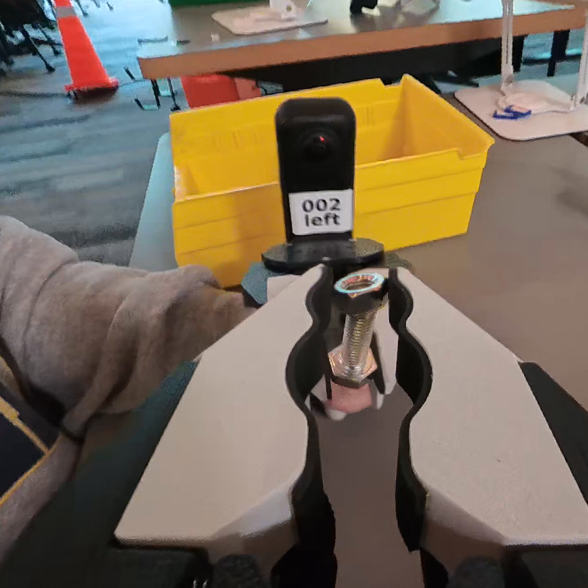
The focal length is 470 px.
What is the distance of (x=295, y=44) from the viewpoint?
0.745m

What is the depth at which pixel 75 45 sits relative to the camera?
3.377 m

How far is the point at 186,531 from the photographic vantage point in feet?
0.218

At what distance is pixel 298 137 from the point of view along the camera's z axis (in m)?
0.267

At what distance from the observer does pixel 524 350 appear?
0.340 metres

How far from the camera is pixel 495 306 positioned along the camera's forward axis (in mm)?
383

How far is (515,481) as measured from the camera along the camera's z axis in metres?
0.065

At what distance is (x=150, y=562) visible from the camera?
64mm

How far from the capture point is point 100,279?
0.375 metres
